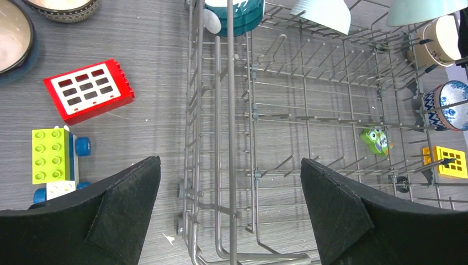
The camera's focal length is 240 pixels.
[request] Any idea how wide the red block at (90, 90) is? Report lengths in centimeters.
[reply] I'd estimate 6.9 cm.
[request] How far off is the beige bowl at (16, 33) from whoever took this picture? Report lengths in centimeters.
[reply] I'd say 32.7 cm.
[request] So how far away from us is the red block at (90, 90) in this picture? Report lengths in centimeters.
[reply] Somewhere near 33.6 cm.
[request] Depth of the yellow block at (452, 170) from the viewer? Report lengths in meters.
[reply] Around 0.546 m.
